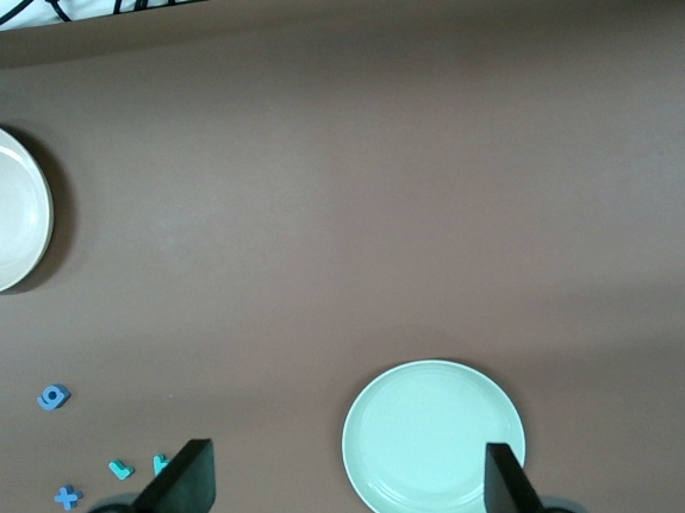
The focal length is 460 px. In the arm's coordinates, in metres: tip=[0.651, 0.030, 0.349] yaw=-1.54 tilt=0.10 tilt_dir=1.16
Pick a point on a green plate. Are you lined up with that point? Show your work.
Green plate: pixel (434, 446)
Where the gripper would land: (400, 315)
Offset right in the image: about 0.036 m
Offset up in the image: about -0.150 m
Image right, in the arm's axes = (cos(yaw), sin(yaw)) = (cos(-1.54), sin(-1.54)) = (0.031, -1.000)
Image up, in the arm's axes = (-sin(yaw), cos(yaw)) = (1.000, 0.031)
Move = offset right * image right + offset up * image up = 0.036 * (0.031, -1.000) + (-0.150) * (1.000, 0.031) = (-0.149, -0.041) m
Target = tip + move = (0.651, 0.030) + (-0.149, -0.041) = (0.502, -0.011) m
Distance to move = sqrt((-0.149)^2 + (-0.041)^2) = 0.155 m
Lined up (within 0.02 m)? 0.155 >= 0.02, so no
